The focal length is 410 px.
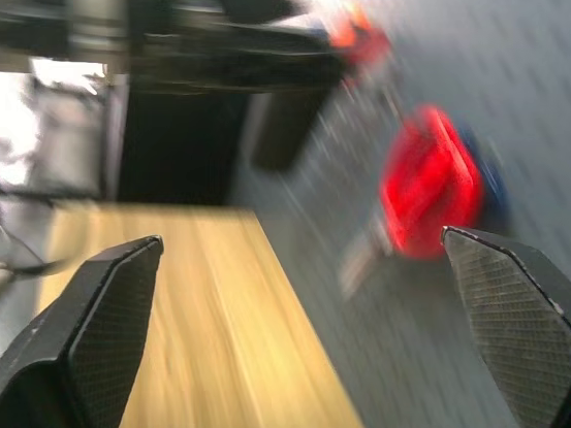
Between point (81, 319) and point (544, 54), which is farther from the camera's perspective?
point (544, 54)

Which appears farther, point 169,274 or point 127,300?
point 169,274

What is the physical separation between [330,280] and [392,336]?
102 mm

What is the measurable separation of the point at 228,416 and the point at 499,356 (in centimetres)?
30.3

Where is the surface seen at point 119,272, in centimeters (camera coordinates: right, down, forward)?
(-3.2, 1.1, 7.7)

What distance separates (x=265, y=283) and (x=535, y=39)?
362mm

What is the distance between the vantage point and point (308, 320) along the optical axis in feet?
1.508

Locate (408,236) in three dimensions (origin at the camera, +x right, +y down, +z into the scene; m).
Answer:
(0.083, 0.015, 0.281)

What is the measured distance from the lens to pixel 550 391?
7.0 centimetres

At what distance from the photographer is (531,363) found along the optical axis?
75 millimetres

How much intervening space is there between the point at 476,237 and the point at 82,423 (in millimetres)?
87

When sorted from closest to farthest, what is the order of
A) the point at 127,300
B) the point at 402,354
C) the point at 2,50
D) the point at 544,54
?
the point at 127,300 < the point at 2,50 < the point at 544,54 < the point at 402,354

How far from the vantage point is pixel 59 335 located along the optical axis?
6.1 centimetres

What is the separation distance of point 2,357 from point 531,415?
0.089 metres

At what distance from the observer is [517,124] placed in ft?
0.788

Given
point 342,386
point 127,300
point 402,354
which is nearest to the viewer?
point 127,300

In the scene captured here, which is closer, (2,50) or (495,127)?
(2,50)

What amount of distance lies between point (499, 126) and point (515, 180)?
0.036 m

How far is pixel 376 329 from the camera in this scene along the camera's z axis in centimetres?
34.7

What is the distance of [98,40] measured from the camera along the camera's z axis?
0.495ft

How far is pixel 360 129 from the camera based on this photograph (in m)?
0.383

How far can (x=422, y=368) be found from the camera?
11.79 inches

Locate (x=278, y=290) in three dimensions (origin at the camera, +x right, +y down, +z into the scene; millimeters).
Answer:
(-9, 92, 492)
